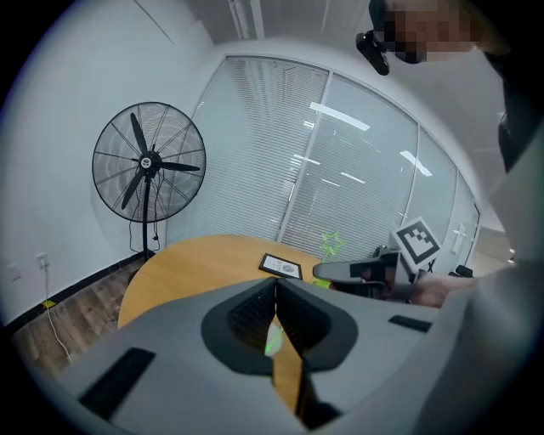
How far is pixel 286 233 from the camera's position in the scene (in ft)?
3.296

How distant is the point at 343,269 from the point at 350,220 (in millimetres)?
958

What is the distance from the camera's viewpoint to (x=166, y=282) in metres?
0.281

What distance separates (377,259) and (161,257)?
0.594 m

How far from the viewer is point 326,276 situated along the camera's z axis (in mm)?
175

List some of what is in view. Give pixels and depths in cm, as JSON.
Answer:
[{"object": "star", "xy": [332, 245], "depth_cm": 100.2}]

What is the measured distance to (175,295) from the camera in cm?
26.1

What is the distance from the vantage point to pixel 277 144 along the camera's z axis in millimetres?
909

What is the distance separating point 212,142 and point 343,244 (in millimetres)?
1394

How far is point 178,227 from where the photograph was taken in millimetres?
1046

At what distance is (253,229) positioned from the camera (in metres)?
1.014

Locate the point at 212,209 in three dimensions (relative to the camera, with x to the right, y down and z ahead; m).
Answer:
(-0.518, -0.055, 1.006)

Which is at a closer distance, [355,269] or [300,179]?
[355,269]

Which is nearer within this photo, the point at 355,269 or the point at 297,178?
the point at 355,269

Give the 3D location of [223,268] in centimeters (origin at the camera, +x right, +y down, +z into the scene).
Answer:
(-19.3, 20.3, 45.3)

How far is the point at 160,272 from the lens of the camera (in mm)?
302

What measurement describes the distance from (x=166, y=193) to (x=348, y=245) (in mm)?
1489

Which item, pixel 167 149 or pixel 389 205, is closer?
pixel 167 149
